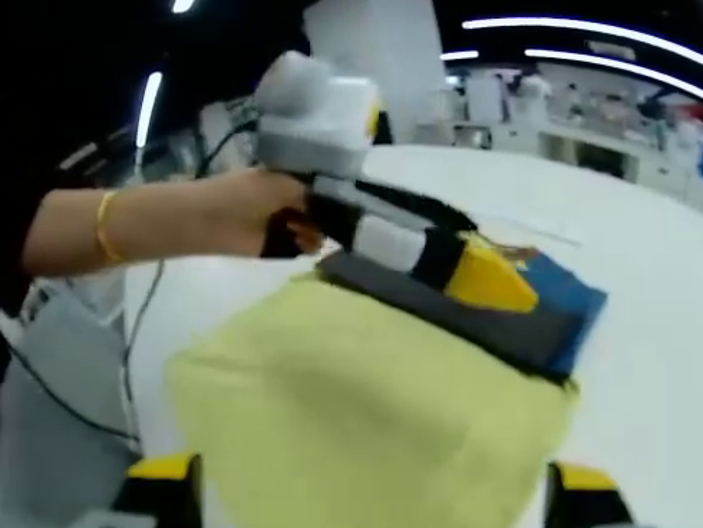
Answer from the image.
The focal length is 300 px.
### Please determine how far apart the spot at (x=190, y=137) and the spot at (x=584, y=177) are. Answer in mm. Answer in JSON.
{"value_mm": 5780}

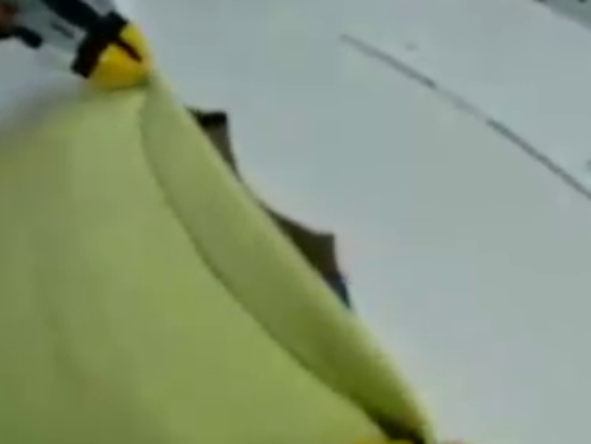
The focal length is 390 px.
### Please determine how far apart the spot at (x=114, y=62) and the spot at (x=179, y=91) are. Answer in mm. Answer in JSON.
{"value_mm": 65}

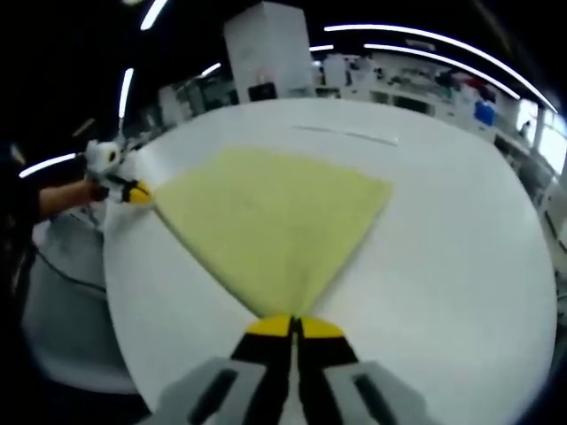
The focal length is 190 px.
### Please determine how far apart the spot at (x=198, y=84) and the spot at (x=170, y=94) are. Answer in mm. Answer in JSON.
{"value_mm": 822}

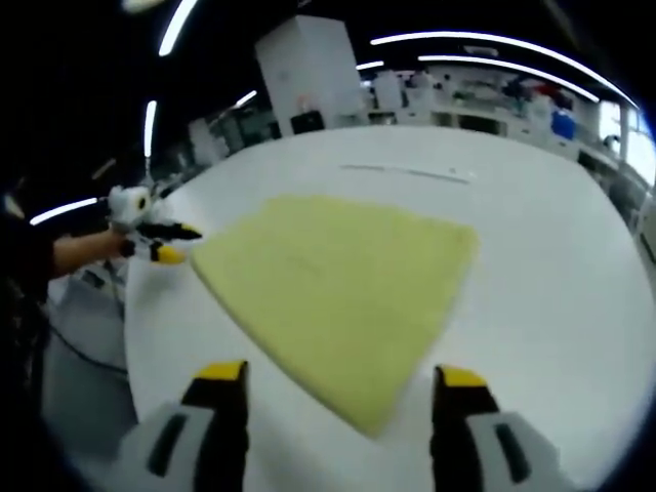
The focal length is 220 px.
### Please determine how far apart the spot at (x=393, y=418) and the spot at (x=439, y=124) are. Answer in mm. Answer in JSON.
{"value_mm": 2633}

